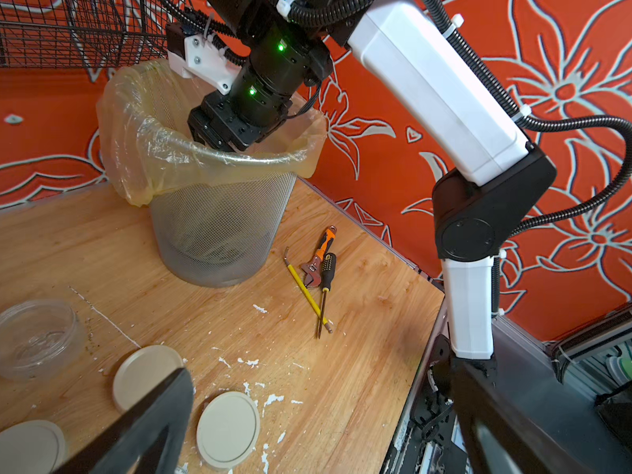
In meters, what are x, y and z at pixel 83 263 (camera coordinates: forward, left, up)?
(0.453, 0.389, -0.040)

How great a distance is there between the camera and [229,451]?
1.155ft

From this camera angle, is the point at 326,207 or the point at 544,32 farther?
the point at 326,207

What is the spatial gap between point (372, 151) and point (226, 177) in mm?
535

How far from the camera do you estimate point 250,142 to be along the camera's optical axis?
0.309 metres

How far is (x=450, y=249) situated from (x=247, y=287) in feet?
1.212

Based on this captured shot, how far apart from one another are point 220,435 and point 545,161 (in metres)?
0.477

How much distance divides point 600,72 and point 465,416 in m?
0.651

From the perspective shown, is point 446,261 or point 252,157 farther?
point 446,261

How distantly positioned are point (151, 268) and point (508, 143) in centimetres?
55.1

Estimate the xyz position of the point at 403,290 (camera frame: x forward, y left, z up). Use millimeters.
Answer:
(654, -215, -122)

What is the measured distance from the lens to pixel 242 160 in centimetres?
30.5

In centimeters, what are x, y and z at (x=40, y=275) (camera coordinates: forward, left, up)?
(42.3, 42.8, -5.5)

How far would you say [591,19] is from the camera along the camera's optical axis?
0.423 meters

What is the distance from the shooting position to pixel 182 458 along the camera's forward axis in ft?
1.120

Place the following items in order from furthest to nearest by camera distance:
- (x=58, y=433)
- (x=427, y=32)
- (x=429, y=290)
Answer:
(x=429, y=290) > (x=58, y=433) > (x=427, y=32)

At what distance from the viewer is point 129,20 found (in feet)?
1.488

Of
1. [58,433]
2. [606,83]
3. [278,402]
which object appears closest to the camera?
[58,433]

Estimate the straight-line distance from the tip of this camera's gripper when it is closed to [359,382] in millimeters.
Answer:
426

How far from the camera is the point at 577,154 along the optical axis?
50.3 centimetres

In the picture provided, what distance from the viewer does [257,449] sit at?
37.0 centimetres

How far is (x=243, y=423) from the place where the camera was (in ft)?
1.223

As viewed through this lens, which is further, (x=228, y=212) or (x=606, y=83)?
(x=606, y=83)

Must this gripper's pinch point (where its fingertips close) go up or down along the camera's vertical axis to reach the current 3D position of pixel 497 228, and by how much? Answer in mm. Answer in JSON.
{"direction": "up", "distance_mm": 56}

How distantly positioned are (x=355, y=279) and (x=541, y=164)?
42.6 centimetres

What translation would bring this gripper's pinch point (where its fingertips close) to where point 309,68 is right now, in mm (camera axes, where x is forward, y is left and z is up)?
(168, 9, 208)

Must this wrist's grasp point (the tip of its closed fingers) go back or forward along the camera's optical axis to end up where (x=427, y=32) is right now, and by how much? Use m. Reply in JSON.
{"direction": "forward", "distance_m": 0.116}
